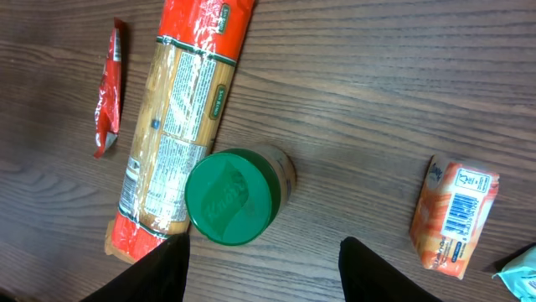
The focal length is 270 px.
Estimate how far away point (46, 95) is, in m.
0.341
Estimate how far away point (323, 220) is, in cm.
25.0
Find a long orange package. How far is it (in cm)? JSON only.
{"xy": [461, 187], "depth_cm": 17.0}
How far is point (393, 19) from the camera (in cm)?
21.9
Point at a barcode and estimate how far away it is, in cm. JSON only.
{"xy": [464, 205], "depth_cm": 16.9}
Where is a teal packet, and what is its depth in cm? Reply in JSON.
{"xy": [517, 273], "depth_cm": 19.6}
